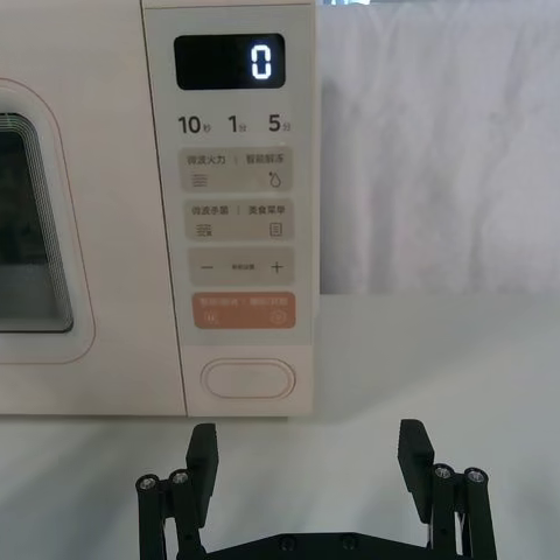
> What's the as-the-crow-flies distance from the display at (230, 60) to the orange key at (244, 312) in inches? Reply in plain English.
Somewhere around 5.2 inches.
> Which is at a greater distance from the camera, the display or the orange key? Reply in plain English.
The orange key is deeper.
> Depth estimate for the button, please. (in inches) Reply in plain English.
About 11.1 inches.
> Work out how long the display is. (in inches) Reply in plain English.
around 2.1 inches
